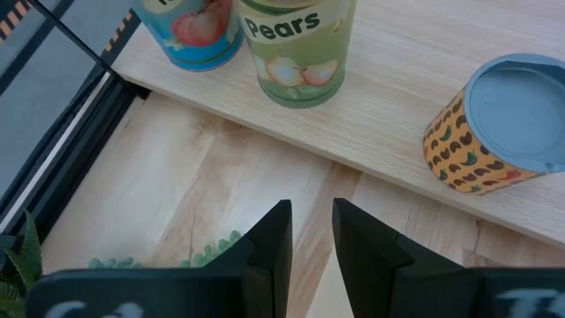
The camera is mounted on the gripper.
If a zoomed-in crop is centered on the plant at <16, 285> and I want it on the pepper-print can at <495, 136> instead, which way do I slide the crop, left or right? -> right
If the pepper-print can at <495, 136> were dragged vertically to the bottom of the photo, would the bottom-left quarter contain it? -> no
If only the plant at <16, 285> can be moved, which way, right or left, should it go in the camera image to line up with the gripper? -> right
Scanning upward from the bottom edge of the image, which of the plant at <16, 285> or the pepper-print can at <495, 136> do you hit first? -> the plant
